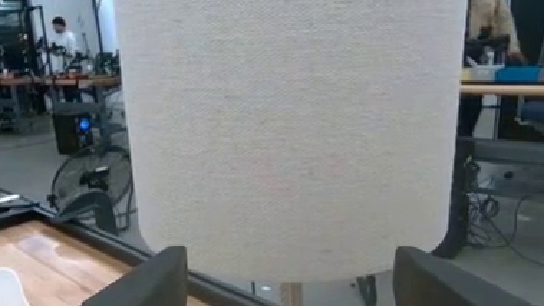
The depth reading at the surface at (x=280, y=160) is 0.185 m.
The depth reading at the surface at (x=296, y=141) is 0.184 m.
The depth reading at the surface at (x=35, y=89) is 4.709 m.
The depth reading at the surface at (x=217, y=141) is 0.187 m.
